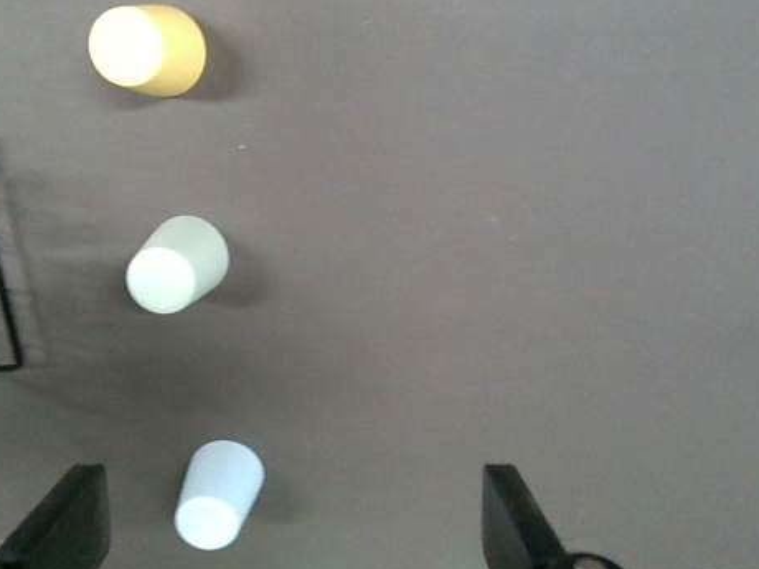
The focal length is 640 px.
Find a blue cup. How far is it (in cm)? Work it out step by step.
Location: (218, 495)
Endpoints: (198, 547), (237, 442)
Span in pixels = √((237 - 198)² + (547 - 442)²) = 112 px
Real span ≈ 10.4 cm
Depth = focal length × real span / span in pixels = 640 × 10.4 / 112 = 59.4 cm
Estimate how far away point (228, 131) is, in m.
0.56
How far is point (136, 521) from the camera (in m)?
0.68
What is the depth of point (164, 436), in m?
0.65
